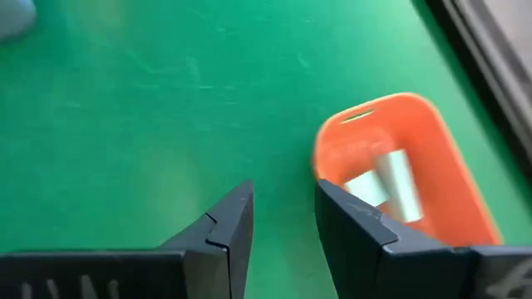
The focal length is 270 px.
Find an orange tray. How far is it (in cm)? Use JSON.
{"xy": [396, 123], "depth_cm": 23.9}
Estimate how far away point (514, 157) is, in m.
0.276
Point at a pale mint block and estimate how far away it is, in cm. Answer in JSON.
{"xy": [394, 171], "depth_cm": 23.5}
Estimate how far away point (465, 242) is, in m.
0.220
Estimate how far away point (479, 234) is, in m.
0.209
